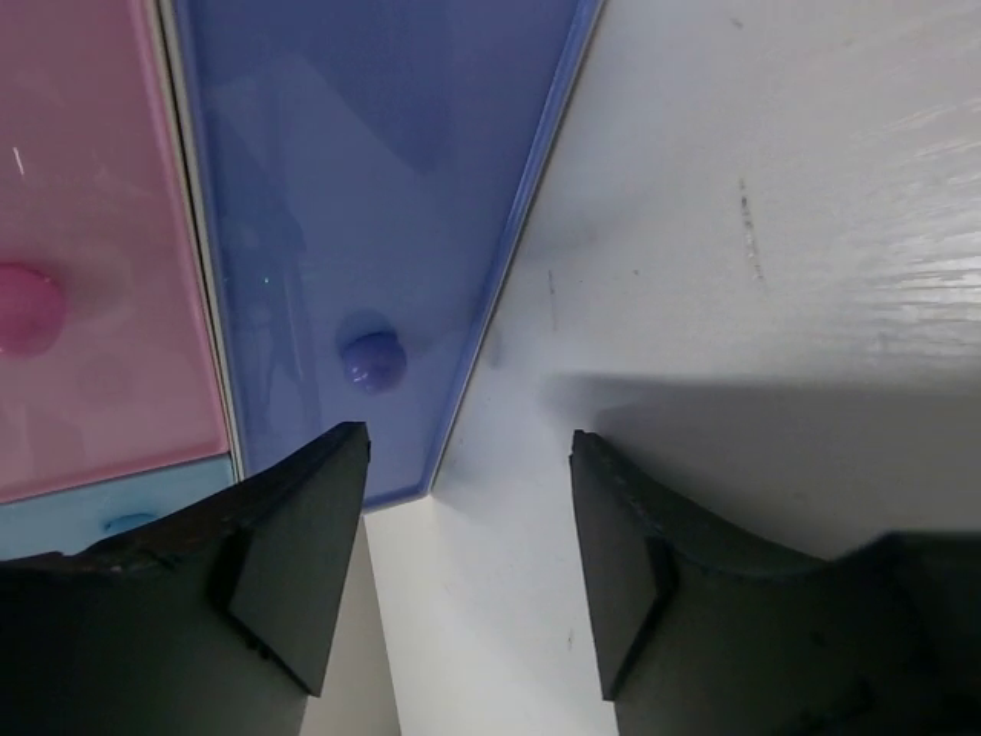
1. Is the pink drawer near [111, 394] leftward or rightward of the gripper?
left
